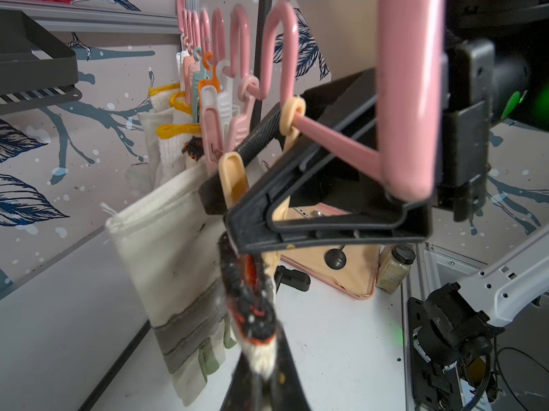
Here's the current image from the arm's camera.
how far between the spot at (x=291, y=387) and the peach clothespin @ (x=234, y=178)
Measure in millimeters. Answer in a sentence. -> From the spot at (x=291, y=387) to the peach clothespin @ (x=234, y=178) it is 78 mm.
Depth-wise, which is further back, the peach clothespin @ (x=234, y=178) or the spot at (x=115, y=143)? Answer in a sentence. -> Between the peach clothespin @ (x=234, y=178) and the spot at (x=115, y=143), the greater distance from the camera belongs to the spot at (x=115, y=143).
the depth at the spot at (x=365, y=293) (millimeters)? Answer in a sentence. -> The depth at the spot at (x=365, y=293) is 533 mm.
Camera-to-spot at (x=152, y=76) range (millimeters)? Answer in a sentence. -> Relative to the camera, the spot at (x=152, y=76) sits at a depth of 623 mm.
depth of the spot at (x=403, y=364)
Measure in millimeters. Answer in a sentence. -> The range from the camera to the spot at (x=403, y=364) is 439 mm.
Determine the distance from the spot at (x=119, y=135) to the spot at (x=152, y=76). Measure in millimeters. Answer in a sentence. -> The segment joining the spot at (x=119, y=135) and the spot at (x=152, y=76) has a length of 182 mm.
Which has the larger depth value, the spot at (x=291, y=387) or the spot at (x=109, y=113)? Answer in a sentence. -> Ranking the spot at (x=291, y=387) and the spot at (x=109, y=113) by depth, the farther comes out as the spot at (x=109, y=113).
